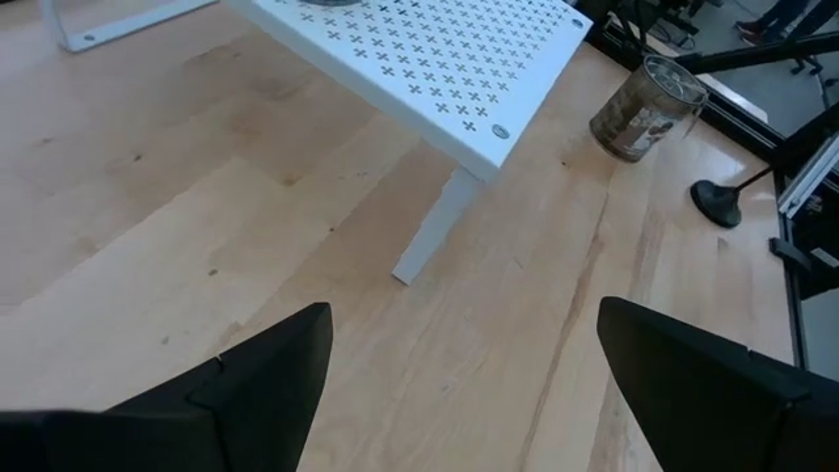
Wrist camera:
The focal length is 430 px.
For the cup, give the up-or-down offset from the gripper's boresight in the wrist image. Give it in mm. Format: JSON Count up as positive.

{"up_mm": 35}

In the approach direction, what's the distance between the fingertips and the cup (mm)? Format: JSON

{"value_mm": 369}

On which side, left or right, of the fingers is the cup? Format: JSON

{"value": "right"}

